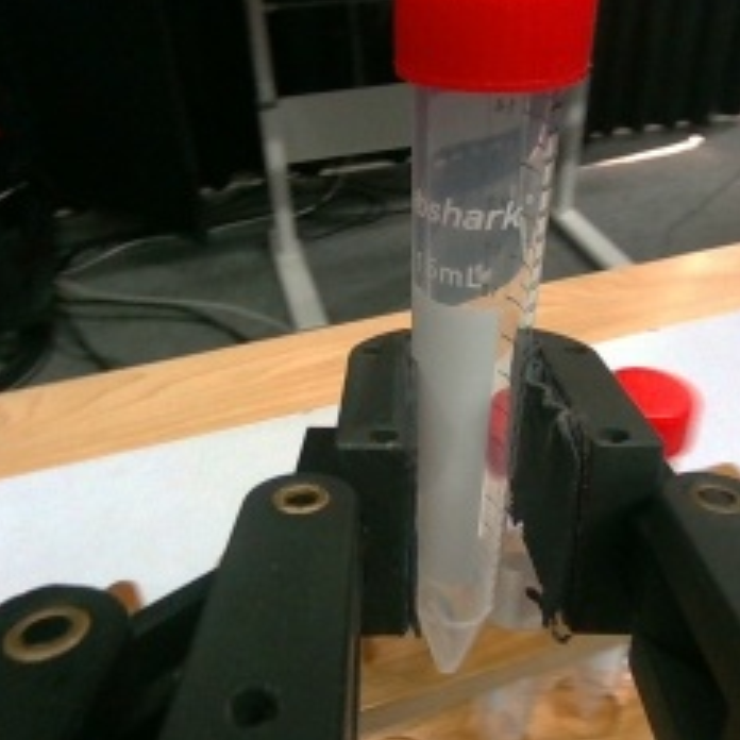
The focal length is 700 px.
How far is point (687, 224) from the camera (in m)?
1.84
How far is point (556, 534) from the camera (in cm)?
8.2
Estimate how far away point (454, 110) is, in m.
0.07
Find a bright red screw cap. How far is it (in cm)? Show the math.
Position in the image: (492, 39)
Endpoints: (397, 38), (591, 38)
Apparent size = 591 - 397 = 194 px
Physical size ~ 1.9 cm
Depth = focal length * physical size / apparent size = 700 * 1.9 / 194 = 6.9 cm
